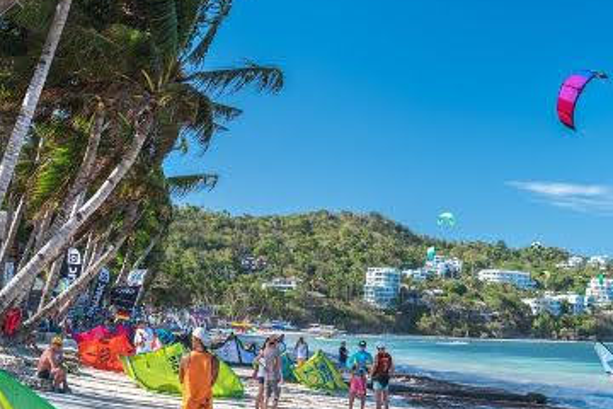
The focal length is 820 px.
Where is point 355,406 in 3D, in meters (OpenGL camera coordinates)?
(1.14, -4.72, -19.37)

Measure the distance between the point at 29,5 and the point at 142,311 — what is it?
4651 centimetres

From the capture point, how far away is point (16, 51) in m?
18.6

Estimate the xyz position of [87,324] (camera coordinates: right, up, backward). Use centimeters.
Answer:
(-1038, -570, -3983)

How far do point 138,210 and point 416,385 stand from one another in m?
12.1

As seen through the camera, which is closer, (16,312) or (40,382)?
(40,382)

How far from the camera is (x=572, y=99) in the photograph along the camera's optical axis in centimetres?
2185

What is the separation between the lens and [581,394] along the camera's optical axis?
113ft

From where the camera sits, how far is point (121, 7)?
18.1 metres

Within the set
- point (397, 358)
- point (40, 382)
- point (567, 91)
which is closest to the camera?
point (40, 382)

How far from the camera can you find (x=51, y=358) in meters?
14.6

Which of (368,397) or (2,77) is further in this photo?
(368,397)

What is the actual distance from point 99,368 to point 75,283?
13.2 feet

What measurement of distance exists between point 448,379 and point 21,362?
90.2 feet

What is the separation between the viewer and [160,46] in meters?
16.2

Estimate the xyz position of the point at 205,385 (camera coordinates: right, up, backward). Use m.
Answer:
(-1.00, -1.79, -8.26)

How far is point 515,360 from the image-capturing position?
73668mm

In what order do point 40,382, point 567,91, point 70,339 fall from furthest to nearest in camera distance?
point 70,339, point 567,91, point 40,382

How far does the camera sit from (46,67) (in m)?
14.8

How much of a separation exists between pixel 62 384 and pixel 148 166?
26.4 ft

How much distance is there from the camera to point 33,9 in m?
16.5

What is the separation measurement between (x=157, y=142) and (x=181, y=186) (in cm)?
908

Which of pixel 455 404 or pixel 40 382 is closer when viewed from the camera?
pixel 40 382
